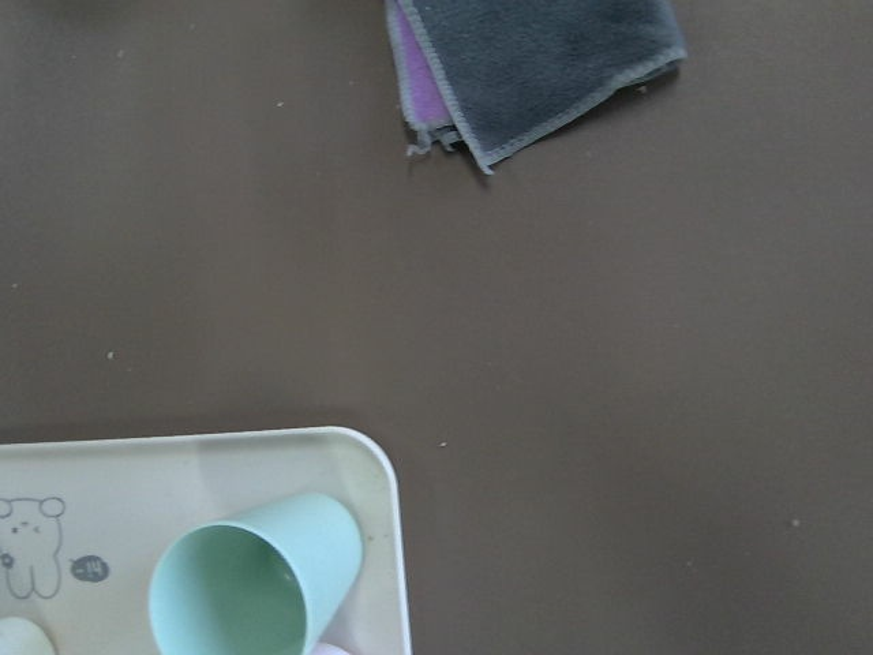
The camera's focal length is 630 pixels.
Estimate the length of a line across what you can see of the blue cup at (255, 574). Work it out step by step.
True size: about 9.4 cm
Edge pixels: (154, 574), (356, 574)
Apparent size = 356 - 154 = 202 px
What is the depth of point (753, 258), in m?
0.283
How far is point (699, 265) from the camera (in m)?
0.289
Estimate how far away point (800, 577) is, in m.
0.281
